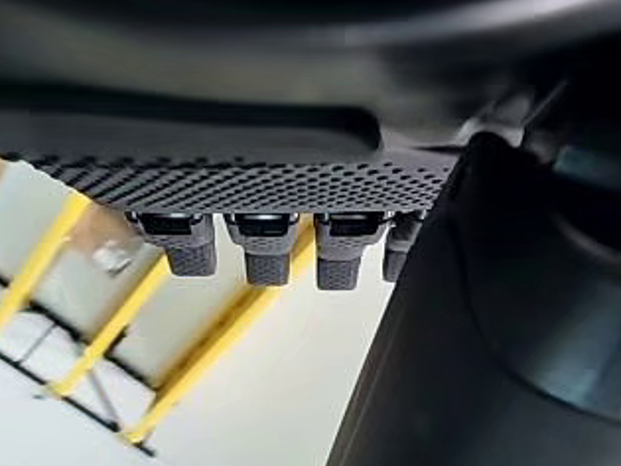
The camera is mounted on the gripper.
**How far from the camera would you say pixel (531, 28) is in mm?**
51 mm from the camera.

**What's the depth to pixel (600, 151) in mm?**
Looks like 54 mm.

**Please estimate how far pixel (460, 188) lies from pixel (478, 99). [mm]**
~9 mm

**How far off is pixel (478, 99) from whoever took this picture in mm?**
The depth is 60 mm.

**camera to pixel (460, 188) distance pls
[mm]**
Roughly 64 mm.

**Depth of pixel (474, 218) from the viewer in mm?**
About 61 mm.

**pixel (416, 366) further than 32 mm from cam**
yes

